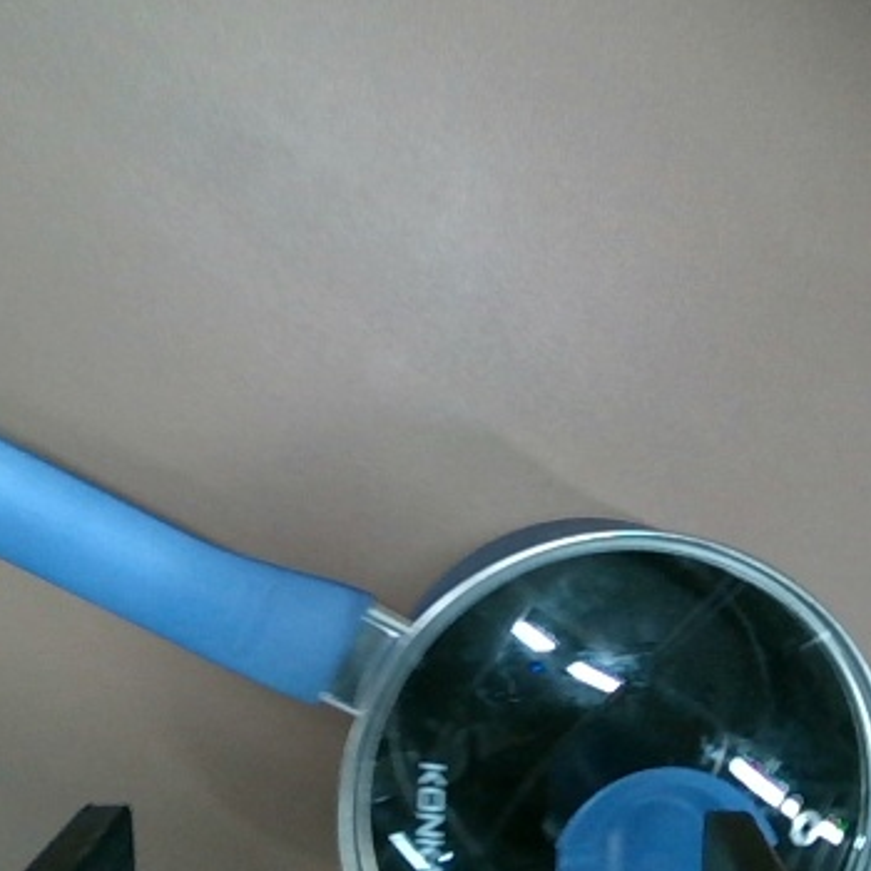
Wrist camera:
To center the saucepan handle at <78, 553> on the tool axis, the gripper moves 4.0 in left and 1.1 in up.
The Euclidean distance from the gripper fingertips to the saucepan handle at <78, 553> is 5.9 in.
